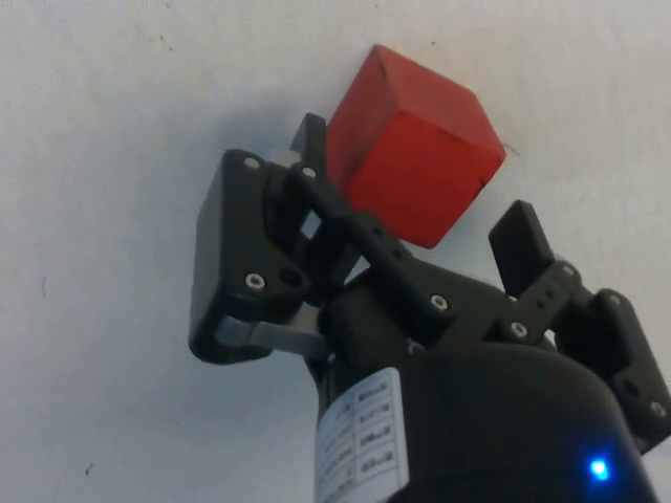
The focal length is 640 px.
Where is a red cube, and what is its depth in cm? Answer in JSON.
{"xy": [415, 149], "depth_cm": 21.8}
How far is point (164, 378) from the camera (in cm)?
37.1
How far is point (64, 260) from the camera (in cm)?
30.2
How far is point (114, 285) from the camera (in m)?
0.317
